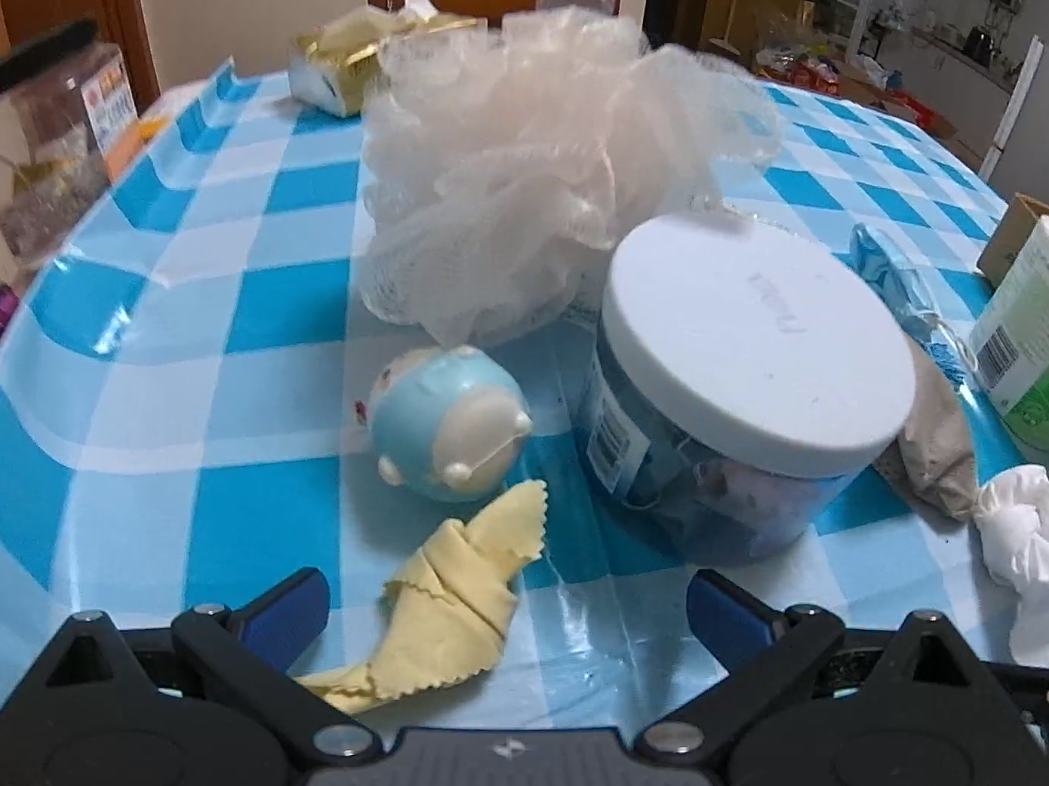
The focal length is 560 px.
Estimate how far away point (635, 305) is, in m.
0.139
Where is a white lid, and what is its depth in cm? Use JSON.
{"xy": [749, 386], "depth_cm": 12.6}
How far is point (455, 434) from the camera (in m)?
0.150
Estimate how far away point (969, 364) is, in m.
0.244
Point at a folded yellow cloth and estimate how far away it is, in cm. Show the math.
Pixel: (451, 613)
Edge pixels: (402, 565), (501, 656)
Apparent span = √((501 - 402)² + (656 - 565)²) = 134 px
True span ≈ 3.6 cm
Depth = focal length × true span / apparent span = 560 × 3.6 / 134 = 15.0 cm
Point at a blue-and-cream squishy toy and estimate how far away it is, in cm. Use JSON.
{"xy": [451, 421], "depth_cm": 14.9}
